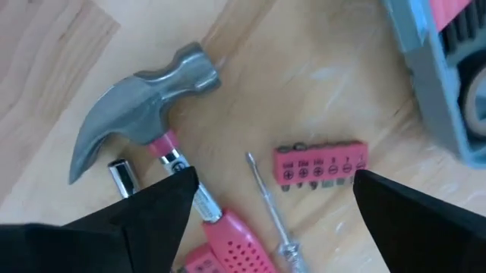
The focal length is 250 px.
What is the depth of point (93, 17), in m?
0.096
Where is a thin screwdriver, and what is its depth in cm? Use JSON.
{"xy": [289, 251], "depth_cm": 14.7}
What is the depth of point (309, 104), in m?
0.124
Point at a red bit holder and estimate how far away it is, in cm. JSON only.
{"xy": [323, 163], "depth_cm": 12.6}
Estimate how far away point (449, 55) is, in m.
0.116
